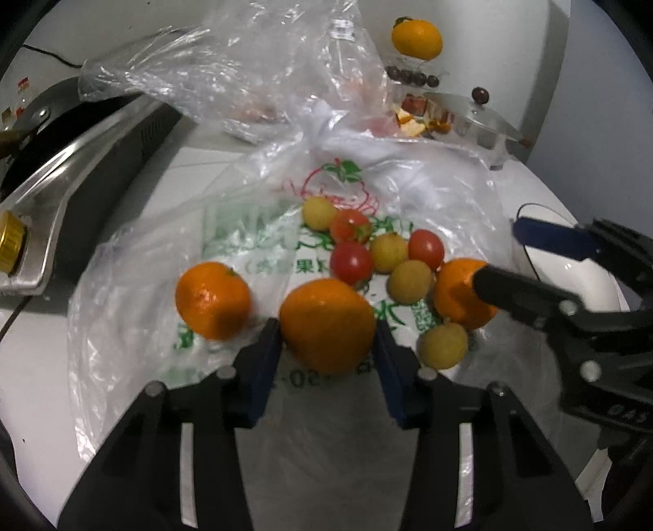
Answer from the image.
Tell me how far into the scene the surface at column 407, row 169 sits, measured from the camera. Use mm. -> 163 mm
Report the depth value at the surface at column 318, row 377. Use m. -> 0.118 m
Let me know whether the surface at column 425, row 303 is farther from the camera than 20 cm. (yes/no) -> no
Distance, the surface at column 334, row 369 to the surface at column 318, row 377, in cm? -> 2.3 cm
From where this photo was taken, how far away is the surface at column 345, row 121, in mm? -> 160 mm
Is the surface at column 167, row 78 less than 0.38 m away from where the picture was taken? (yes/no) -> yes
